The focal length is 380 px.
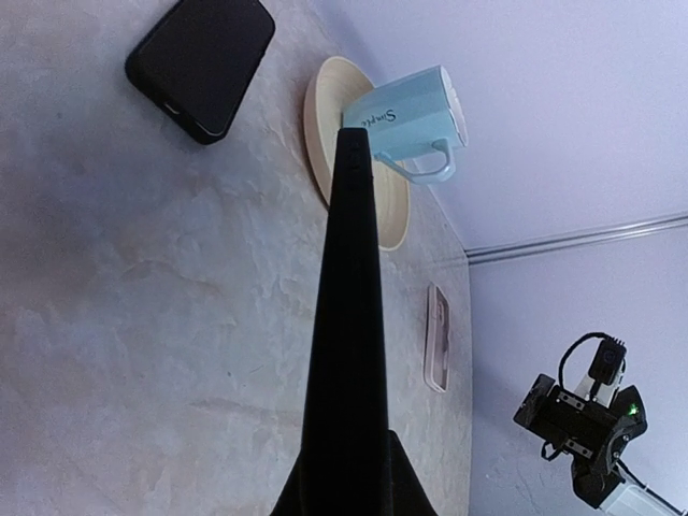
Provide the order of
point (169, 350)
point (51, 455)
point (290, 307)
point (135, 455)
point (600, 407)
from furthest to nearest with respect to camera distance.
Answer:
point (600, 407)
point (290, 307)
point (169, 350)
point (135, 455)
point (51, 455)

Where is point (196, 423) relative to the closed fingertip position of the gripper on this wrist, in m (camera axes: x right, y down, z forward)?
(-0.077, 0.033, 0.077)

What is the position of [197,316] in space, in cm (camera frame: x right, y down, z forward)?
(-7.7, 3.0, 18.7)

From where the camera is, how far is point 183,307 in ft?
0.59

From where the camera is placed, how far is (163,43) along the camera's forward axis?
0.553 ft

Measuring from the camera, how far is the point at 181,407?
16.6 centimetres

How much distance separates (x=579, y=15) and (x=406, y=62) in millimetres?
245

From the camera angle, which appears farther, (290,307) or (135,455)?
(290,307)

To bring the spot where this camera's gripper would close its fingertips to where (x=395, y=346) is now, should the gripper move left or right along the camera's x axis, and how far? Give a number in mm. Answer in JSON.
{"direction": "right", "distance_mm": 53}

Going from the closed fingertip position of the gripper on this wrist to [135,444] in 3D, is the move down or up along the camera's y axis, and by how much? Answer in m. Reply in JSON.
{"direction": "down", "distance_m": 0.033}

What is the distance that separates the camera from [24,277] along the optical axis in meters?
0.11

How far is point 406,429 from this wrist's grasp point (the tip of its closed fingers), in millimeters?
351

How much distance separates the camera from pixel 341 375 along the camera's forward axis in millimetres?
60

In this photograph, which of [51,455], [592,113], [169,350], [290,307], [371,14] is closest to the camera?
[51,455]

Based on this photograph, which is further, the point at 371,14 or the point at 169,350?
the point at 371,14

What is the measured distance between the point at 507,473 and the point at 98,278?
2.807ft

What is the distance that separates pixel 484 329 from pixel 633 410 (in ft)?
1.64

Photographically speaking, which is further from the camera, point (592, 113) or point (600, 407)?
point (592, 113)

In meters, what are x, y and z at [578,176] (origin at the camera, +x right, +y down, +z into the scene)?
(0.451, -0.158, 0.628)

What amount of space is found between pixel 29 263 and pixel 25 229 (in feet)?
0.04

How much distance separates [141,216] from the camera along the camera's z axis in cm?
16.5

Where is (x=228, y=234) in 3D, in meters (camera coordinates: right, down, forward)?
(-0.069, -0.014, 0.217)

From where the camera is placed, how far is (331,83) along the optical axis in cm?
34.3

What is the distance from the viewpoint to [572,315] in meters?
0.77

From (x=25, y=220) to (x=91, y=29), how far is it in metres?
0.11

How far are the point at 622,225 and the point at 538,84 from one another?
51.9 cm

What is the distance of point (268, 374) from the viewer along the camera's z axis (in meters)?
0.23
